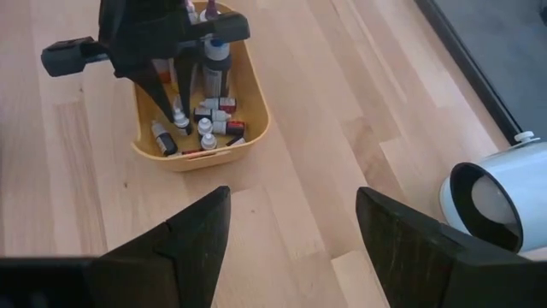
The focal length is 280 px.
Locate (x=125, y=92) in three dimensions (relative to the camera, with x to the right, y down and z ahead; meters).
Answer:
(-0.201, -0.083, 0.374)

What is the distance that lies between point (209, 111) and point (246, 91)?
0.05 metres

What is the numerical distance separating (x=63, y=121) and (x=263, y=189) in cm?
26.6

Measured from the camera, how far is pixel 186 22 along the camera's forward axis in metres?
0.26

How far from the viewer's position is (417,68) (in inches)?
19.31

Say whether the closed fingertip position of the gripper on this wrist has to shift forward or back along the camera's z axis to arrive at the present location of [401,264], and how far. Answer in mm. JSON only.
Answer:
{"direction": "back", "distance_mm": 33}

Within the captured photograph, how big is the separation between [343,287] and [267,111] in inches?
8.92

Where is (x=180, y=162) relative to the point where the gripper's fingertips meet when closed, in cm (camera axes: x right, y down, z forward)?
(-11.0, -0.9, 18.8)

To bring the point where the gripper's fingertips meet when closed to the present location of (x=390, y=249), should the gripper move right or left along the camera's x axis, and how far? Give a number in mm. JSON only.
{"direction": "right", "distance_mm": 24}

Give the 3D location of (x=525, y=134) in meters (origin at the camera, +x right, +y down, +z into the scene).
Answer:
(0.296, -0.022, 0.322)

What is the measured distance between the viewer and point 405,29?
52.2cm

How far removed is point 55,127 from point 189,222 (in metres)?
0.37

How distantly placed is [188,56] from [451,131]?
0.42m

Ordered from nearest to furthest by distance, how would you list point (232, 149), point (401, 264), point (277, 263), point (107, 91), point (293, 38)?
point (401, 264), point (232, 149), point (277, 263), point (107, 91), point (293, 38)

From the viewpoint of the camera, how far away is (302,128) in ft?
1.32

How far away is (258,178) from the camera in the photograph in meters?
0.36

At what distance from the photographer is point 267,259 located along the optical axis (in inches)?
12.89

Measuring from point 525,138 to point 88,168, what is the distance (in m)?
0.52

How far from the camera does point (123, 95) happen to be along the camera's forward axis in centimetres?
37.2

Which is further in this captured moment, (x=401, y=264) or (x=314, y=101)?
(x=314, y=101)

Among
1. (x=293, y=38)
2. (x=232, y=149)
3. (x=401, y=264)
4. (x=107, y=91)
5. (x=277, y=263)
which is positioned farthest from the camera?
(x=293, y=38)

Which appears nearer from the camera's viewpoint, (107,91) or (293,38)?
(107,91)

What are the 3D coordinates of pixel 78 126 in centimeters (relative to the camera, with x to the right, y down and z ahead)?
(-24.6, -3.5, 34.7)

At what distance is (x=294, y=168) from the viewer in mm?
378

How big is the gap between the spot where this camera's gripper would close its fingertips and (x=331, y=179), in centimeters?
28.2

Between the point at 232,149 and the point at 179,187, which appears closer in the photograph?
the point at 232,149

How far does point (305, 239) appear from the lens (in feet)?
1.13
